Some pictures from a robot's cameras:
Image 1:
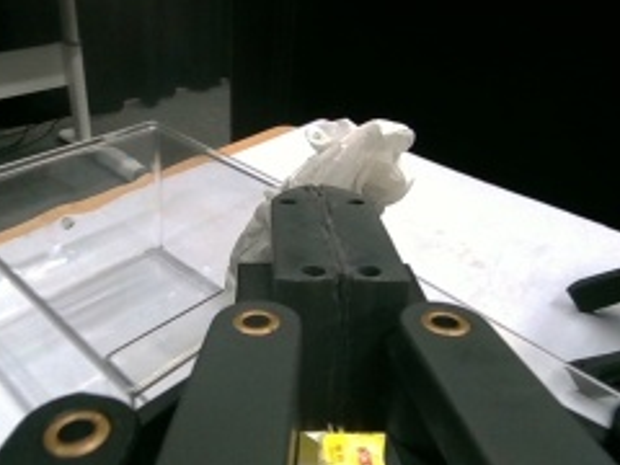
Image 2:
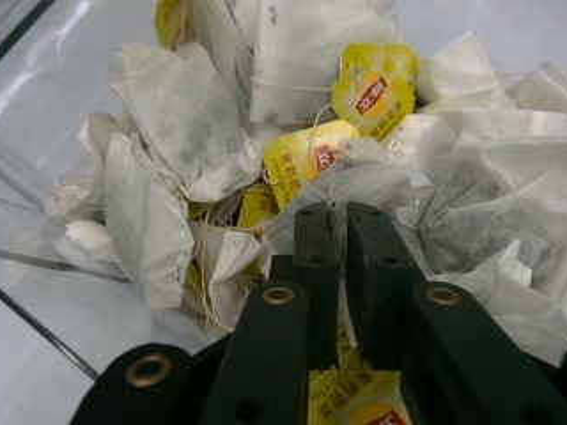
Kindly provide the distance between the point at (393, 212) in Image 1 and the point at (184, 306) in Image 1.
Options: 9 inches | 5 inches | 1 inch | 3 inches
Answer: 9 inches
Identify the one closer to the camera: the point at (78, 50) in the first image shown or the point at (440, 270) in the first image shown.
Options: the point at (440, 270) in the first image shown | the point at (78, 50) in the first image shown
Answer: the point at (440, 270) in the first image shown
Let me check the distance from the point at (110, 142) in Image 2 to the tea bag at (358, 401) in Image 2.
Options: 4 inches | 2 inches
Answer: 4 inches
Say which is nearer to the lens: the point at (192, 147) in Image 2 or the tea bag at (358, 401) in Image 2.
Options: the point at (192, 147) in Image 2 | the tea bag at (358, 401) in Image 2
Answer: the tea bag at (358, 401) in Image 2
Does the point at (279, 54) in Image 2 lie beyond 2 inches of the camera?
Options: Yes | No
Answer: Yes
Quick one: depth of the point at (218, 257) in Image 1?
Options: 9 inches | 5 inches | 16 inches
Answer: 16 inches
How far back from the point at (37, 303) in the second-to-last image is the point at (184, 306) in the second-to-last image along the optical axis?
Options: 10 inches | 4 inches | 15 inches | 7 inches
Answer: 7 inches
